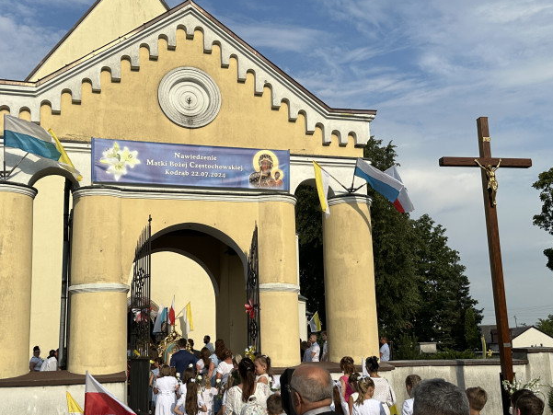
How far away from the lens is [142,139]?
601 inches

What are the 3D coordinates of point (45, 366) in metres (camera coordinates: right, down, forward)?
(-6.46, 4.45, 18.13)

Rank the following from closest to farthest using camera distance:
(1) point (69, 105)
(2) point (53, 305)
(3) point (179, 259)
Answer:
(1) point (69, 105) < (2) point (53, 305) < (3) point (179, 259)

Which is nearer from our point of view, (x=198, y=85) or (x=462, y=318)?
(x=198, y=85)

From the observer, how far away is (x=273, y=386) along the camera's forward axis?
31.5 ft

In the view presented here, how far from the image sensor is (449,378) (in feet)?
53.3

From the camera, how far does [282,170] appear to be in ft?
53.4

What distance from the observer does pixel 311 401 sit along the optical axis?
3.89m

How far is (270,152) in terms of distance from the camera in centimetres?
1618

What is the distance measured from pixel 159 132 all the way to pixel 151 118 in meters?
0.38

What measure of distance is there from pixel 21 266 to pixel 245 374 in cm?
731

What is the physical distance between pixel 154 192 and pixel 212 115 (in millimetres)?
2381

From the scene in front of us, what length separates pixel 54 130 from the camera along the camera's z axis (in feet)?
48.1

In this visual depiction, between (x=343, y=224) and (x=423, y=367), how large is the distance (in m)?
4.06

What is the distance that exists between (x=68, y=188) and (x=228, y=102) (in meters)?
5.01

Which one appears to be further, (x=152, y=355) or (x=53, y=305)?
(x=53, y=305)

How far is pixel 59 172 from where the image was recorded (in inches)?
577

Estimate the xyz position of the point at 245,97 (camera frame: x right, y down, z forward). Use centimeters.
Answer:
(-78, -270, 1636)

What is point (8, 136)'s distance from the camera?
13.4m

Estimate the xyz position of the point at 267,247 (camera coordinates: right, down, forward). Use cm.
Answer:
(-23, 98, 1588)

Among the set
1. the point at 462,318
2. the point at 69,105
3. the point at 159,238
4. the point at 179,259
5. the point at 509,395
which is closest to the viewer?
the point at 509,395

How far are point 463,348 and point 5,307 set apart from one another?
3630cm

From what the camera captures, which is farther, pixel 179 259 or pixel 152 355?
pixel 179 259
